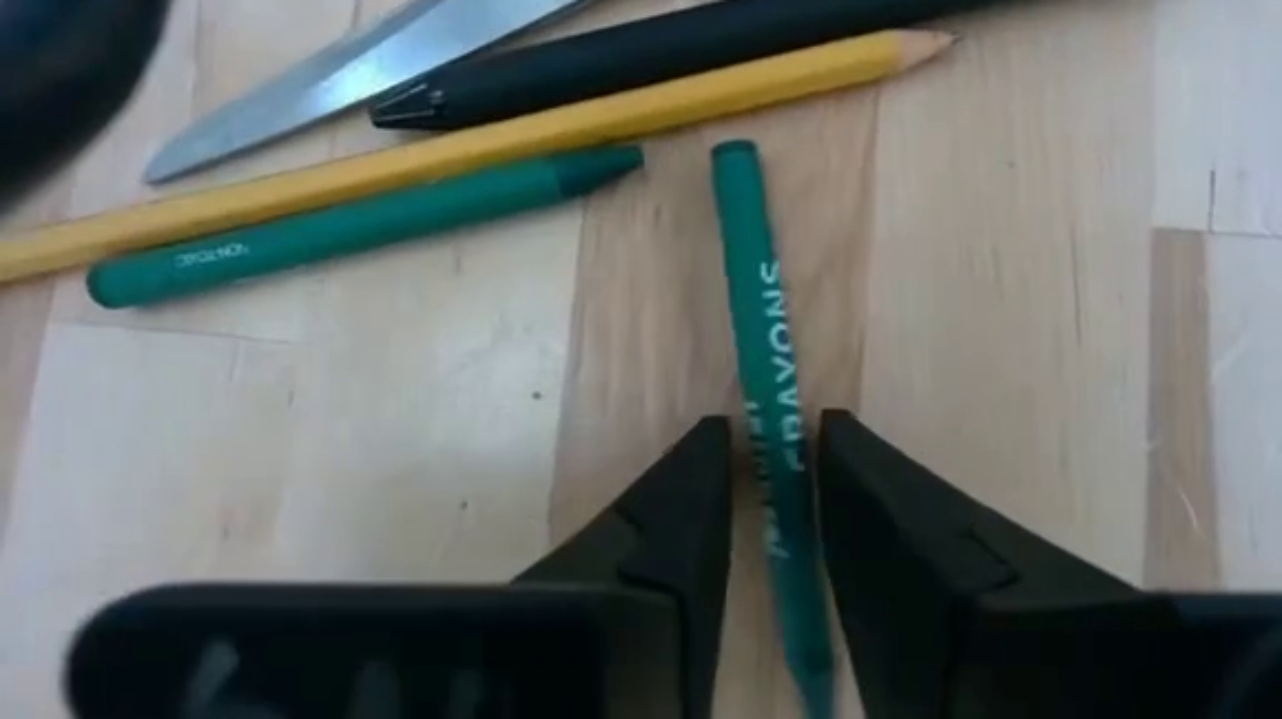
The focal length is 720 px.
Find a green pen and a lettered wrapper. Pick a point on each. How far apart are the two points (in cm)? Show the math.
Green pen: pixel (357, 233), depth ≈ 9.3 cm
Lettered wrapper: pixel (769, 401), depth ≈ 8.9 cm
Offset across the image ≈ 5.7 cm
Depth offset = 9.3 - 8.9 = 0.4 cm
Distance = √(offset across the image² + depth offset²) = √(5.7² + 0.4²) = 5.7 cm
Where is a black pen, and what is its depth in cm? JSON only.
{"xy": [798, 12], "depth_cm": 9.4}
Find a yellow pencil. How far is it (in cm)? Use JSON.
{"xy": [552, 122], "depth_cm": 9.2}
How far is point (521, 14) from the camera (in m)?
0.098
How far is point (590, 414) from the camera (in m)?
0.094
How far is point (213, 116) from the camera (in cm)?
9.6
